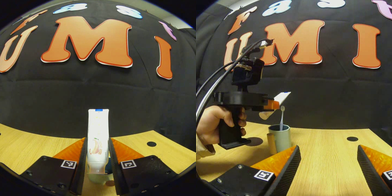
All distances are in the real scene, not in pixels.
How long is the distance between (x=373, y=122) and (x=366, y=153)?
0.525 m

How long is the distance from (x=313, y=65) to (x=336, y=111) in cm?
28.5

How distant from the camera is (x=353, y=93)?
1.599ft

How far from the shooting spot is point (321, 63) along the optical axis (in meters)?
0.501

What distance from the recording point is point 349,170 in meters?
0.219

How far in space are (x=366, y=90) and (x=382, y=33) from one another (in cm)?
39.8

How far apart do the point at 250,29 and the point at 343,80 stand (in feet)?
2.310

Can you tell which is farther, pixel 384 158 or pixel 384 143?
pixel 384 143

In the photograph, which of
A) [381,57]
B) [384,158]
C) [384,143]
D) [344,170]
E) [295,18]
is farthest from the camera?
[295,18]

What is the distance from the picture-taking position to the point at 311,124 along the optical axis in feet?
1.927

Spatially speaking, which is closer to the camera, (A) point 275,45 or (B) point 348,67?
(B) point 348,67

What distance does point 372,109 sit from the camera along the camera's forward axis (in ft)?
1.550

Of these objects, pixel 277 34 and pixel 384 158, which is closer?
pixel 384 158

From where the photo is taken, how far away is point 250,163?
0.278 m

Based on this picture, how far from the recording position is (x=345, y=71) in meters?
0.477

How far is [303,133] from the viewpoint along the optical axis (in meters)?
0.541

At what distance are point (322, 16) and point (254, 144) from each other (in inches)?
30.82

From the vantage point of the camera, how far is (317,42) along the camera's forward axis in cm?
48.2

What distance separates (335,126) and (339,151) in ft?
0.764

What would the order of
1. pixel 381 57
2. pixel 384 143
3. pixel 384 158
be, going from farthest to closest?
pixel 381 57 → pixel 384 143 → pixel 384 158

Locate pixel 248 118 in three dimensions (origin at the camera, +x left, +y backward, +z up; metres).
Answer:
(0.321, -0.705, -0.147)

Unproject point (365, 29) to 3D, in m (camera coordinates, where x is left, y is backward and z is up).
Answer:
(-0.334, -0.392, 0.423)

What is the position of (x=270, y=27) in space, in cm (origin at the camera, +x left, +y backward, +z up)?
(18.0, -53.3, 46.7)
